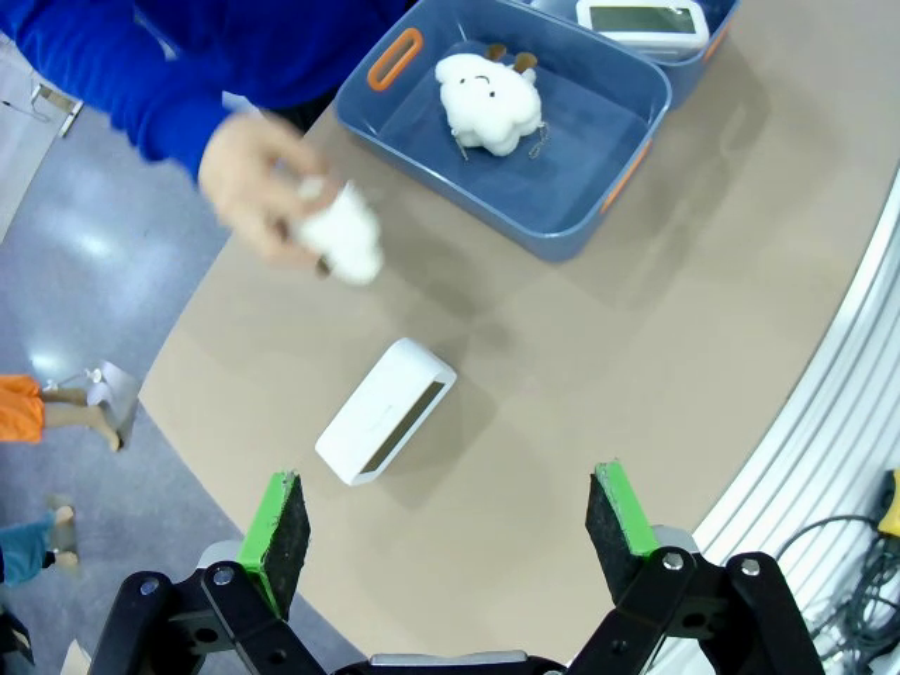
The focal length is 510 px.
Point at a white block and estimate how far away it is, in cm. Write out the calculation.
Position in the image: (383, 429)
Edges: (334, 473), (431, 353)
Span in pixels = √((431 − 334)² + (473 − 353)²) = 154 px
True span ≈ 13.6 cm
Distance = focal length × true span ÷ span in pixels = 510 × 13.6 ÷ 154 = 45.0 cm
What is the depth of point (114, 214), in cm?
195.8
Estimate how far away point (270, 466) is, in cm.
52.7
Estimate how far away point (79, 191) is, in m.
2.09
